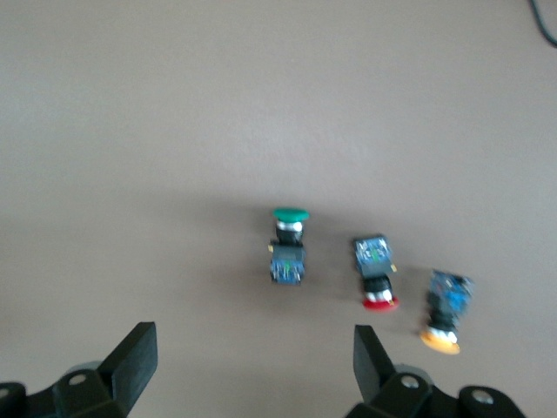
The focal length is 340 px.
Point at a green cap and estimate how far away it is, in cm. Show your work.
Pixel: (289, 215)
Edges: (273, 215), (309, 215)
Apparent size = 309 - 273 = 36 px
Physical size ≈ 3.7 cm
Distance from the camera = focal length × physical size / apparent size = 340 × 3.7 / 36 = 34.9 cm
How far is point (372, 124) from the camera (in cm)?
36.5
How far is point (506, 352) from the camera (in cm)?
38.7
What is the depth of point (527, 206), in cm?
36.8
